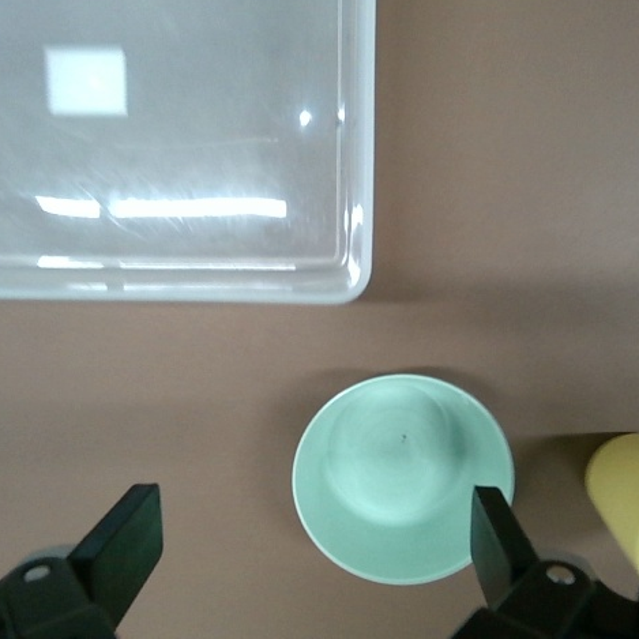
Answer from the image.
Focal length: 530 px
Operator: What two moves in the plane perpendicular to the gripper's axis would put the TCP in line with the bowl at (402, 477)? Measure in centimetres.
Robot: right by 4.4 centimetres / down by 5.2 centimetres
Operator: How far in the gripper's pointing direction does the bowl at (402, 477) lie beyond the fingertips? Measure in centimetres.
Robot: 16.2 centimetres
